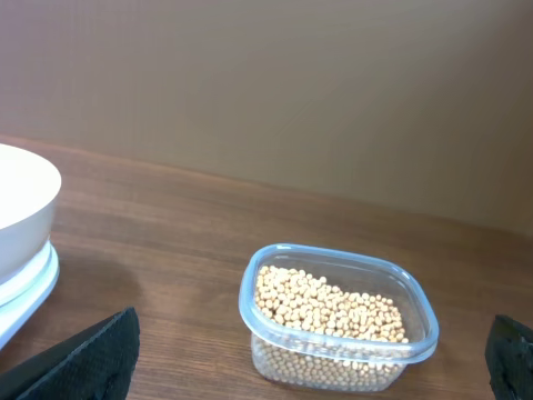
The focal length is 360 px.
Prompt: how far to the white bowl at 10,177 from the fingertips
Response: ~36.1 centimetres

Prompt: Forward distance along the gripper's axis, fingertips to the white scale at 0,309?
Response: ~13.0 centimetres

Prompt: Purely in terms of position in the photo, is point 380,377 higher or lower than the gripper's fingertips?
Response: lower

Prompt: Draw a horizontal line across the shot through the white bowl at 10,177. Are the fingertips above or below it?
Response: below

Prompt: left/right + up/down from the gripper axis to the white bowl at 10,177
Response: left by 27.6 centimetres, down by 4.5 centimetres

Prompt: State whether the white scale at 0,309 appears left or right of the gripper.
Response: left

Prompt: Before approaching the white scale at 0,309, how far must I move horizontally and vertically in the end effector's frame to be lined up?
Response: left by 23.0 centimetres, down by 11.0 centimetres

